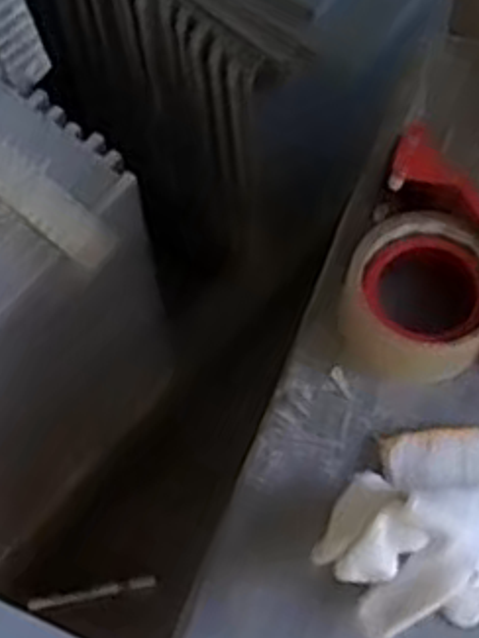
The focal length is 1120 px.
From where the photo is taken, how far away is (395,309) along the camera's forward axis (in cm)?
69.2

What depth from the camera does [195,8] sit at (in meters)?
0.95

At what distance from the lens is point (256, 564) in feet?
2.04

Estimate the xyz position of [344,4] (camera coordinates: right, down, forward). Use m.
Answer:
(0.082, -0.251, 0.938)

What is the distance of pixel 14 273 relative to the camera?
85.0 cm

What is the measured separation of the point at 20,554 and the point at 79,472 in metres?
0.10

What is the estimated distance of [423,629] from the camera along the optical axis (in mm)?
618

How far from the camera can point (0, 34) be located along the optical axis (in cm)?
76.4

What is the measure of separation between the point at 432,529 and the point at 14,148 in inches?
19.12

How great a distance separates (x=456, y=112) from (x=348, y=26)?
20.4 centimetres

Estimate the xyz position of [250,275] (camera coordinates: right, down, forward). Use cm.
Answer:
(1.0, -4.3, 115.8)

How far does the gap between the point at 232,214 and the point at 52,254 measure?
310mm

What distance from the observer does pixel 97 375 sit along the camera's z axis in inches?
39.60

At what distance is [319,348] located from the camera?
2.254 feet

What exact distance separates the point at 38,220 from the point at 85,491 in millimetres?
350

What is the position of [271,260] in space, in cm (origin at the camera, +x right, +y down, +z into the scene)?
(3.1, -5.8, 114.5)

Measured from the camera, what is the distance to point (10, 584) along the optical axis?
106.2cm
